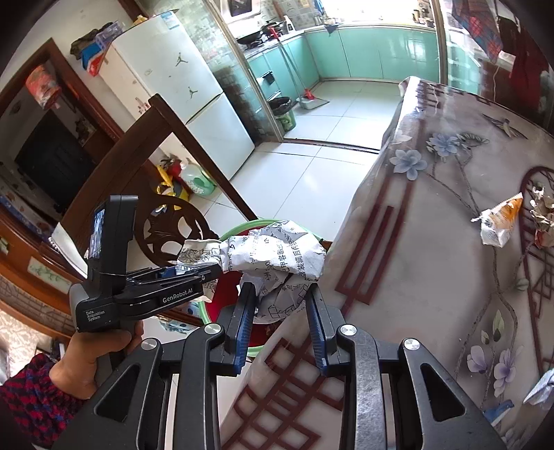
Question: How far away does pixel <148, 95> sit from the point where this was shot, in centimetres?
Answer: 94.2 cm

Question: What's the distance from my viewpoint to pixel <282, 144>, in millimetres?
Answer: 1689 mm

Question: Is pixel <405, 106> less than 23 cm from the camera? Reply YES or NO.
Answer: NO

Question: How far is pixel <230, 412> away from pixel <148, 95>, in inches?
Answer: 59.7 in

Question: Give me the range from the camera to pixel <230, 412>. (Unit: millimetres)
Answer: 180 mm

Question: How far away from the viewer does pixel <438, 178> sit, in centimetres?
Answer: 22.9 cm

